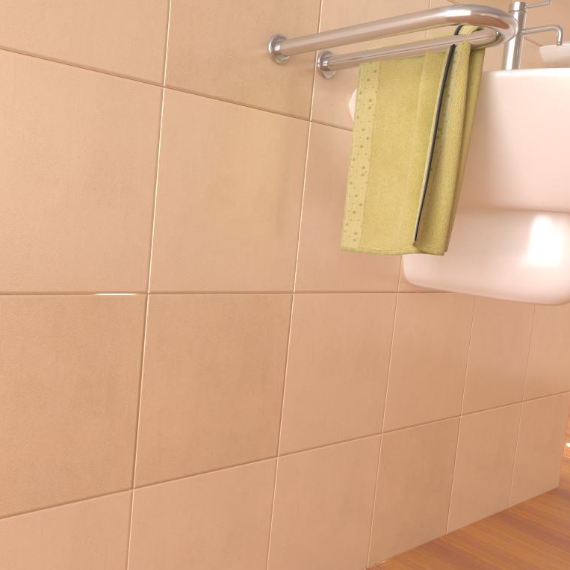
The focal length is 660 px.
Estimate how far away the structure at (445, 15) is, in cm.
86.9
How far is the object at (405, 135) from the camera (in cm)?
91.5
